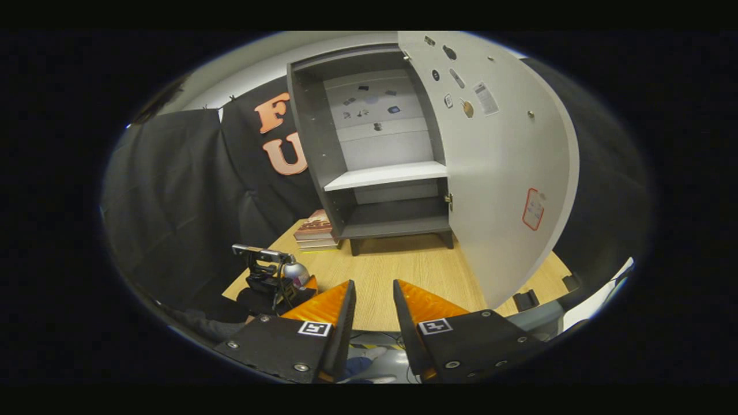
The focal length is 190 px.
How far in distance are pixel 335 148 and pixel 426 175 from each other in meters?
0.454

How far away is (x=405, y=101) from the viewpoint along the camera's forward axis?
0.722 m

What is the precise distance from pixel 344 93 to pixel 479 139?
768 mm

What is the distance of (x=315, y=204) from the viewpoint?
1176mm

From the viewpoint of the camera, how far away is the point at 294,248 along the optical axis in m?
0.812

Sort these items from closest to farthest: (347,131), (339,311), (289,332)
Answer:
(289,332) → (339,311) → (347,131)

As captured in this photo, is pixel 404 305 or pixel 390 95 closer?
pixel 404 305

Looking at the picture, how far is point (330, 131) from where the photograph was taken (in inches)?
28.58

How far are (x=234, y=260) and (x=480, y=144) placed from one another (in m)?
1.648

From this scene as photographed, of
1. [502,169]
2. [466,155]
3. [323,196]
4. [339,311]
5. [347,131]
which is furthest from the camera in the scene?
[347,131]

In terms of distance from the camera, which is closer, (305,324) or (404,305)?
(305,324)

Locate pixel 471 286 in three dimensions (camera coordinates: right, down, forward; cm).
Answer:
(28.1, 23.5, 41.3)

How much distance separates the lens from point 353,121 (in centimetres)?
79.8

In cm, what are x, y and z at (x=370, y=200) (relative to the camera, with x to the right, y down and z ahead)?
(0.2, -7.1, 96.3)

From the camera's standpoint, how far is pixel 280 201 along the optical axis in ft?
3.789

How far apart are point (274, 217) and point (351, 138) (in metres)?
0.819

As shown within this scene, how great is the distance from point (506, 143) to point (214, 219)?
155.4cm

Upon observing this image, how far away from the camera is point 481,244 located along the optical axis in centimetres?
33.5

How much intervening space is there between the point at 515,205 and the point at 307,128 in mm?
592

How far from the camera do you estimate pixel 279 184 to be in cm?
111.4

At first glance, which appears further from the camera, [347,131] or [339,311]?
[347,131]

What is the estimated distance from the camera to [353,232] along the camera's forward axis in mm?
680

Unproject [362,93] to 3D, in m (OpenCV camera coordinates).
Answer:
(-0.035, -0.656, 0.715)
